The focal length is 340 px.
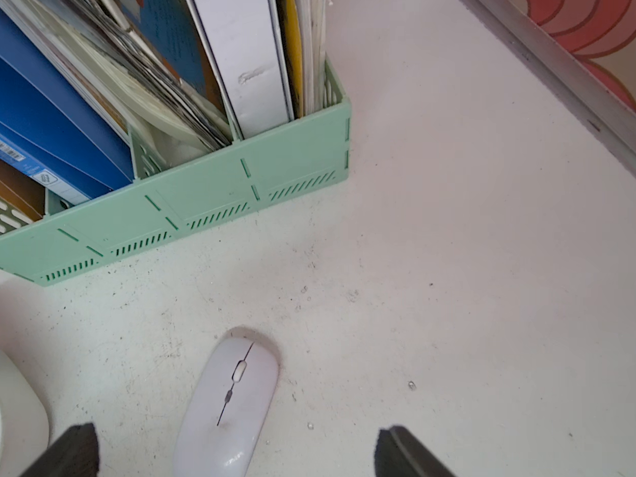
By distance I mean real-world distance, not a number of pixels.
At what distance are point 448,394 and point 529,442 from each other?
0.163ft

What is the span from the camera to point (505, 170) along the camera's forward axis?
32.6 centimetres

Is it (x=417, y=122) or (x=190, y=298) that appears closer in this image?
(x=190, y=298)

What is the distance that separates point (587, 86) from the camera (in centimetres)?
39.7

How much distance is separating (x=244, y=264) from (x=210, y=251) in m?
0.037

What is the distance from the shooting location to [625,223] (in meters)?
0.305

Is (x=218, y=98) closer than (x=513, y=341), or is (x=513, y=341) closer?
(x=513, y=341)

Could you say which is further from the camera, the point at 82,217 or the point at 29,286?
the point at 29,286

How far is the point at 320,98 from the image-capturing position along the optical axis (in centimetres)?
27.1

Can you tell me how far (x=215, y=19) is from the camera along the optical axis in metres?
0.192

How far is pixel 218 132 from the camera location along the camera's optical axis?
27.6 cm

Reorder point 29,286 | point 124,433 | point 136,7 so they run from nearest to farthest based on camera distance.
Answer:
point 136,7, point 124,433, point 29,286

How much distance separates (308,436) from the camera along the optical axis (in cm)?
25.4

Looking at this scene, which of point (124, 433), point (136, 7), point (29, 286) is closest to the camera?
point (136, 7)

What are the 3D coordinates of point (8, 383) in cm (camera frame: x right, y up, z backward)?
(-25.1, -11.1, -22.8)

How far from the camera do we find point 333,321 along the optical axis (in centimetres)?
28.5

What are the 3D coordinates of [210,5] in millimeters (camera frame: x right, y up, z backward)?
(-61, 120, -185)

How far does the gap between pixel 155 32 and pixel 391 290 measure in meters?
0.258

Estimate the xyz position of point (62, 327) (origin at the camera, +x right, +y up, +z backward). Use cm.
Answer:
(-25.2, -8.2, -29.0)

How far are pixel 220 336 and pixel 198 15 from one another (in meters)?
0.220

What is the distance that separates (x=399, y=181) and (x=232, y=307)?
0.596 ft

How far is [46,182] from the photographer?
9.02 inches

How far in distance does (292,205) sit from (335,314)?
0.336ft
